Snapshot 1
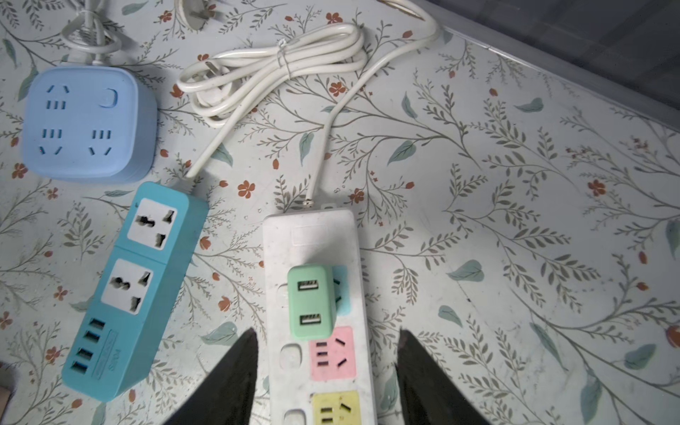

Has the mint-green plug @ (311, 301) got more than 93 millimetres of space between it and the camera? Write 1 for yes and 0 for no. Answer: 1
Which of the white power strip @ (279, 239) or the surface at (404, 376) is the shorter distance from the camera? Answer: The surface at (404, 376).
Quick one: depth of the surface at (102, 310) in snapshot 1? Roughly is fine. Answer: Roughly 190 millimetres.
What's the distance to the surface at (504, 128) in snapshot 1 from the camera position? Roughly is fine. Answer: Roughly 233 millimetres.
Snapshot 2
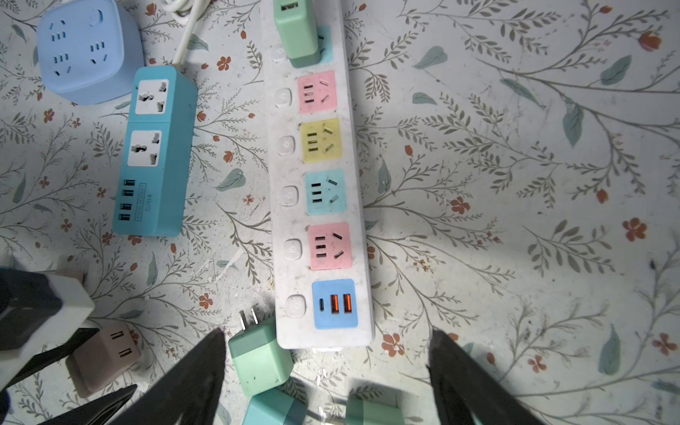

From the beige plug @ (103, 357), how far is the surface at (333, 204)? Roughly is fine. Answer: Roughly 249 millimetres.
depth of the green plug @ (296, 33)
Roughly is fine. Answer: Roughly 178 millimetres.
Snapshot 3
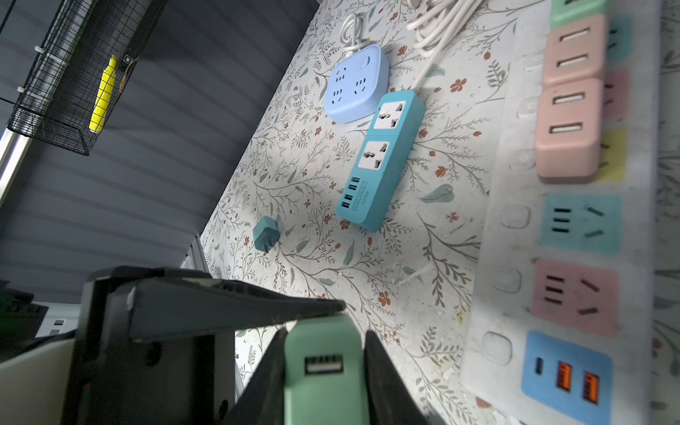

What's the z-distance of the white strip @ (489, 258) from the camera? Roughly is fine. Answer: Roughly 172 millimetres.
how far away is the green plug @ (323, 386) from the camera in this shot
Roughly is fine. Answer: Roughly 73 millimetres.
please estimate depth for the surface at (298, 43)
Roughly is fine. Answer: Roughly 679 millimetres.
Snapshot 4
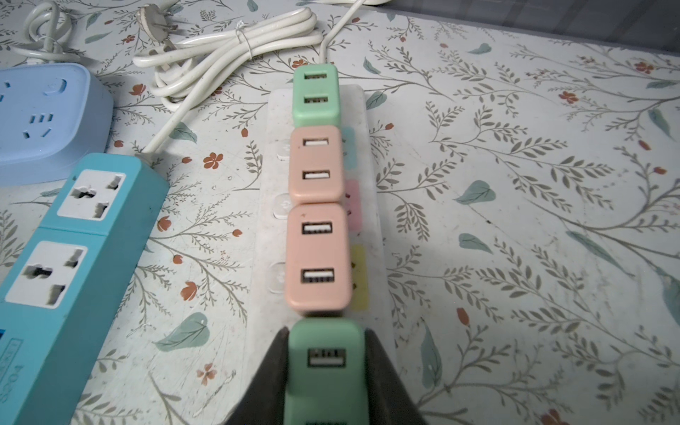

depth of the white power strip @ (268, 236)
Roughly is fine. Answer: Roughly 146 millimetres.
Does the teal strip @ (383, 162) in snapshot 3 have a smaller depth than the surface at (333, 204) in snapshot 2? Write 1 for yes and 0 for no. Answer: 0
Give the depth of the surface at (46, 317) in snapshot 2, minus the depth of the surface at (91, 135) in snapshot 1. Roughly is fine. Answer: -72 millimetres.
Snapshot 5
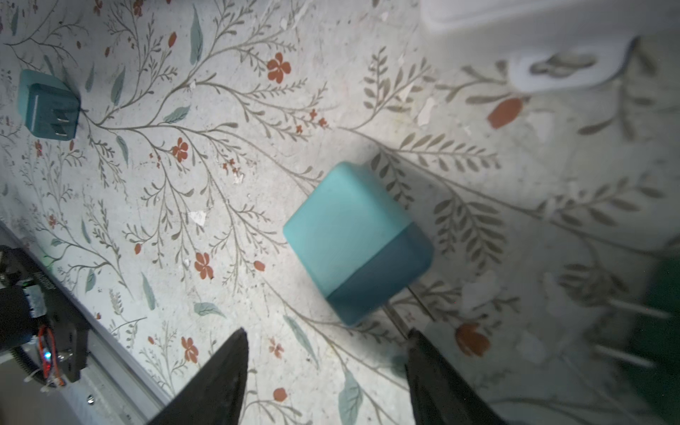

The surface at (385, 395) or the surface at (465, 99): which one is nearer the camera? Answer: The surface at (465, 99).
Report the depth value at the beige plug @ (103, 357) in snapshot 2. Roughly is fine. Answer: Roughly 218 millimetres.
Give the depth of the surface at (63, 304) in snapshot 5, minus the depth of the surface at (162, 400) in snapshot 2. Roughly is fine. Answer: 190 millimetres.
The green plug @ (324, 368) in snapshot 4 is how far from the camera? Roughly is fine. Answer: Roughly 77 millimetres.
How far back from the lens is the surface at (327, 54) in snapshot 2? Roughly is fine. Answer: Roughly 212 millimetres.
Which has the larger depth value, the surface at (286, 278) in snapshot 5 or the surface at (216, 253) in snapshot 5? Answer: The surface at (216, 253) in snapshot 5.
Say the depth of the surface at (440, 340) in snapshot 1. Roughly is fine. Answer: Roughly 206 millimetres.
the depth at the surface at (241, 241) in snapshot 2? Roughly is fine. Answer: Roughly 237 millimetres.
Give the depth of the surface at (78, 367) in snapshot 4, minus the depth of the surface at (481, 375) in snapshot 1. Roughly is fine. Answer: -62 millimetres.
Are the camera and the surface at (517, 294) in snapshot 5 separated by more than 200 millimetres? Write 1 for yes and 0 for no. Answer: 0
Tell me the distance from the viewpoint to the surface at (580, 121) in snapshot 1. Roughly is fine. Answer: Roughly 231 millimetres.
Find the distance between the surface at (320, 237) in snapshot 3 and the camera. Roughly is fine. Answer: Roughly 344 millimetres.
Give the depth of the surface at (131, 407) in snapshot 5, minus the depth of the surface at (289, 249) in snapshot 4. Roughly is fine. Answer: 123 millimetres.
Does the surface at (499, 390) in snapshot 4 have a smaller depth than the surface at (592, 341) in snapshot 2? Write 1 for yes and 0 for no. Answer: 1
